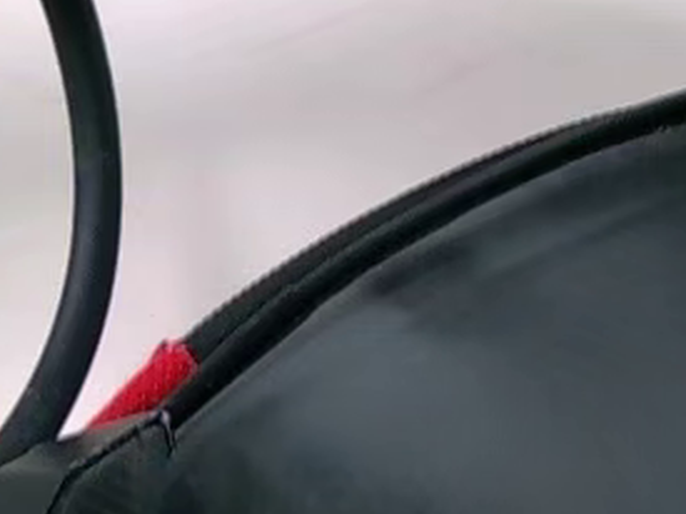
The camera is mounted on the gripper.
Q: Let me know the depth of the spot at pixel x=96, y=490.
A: The spot at pixel x=96, y=490 sits about 8.0 centimetres away.
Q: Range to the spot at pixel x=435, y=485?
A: I'd estimate 10.3 centimetres.
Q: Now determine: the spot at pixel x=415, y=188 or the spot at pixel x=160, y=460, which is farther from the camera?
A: The spot at pixel x=415, y=188 is more distant.
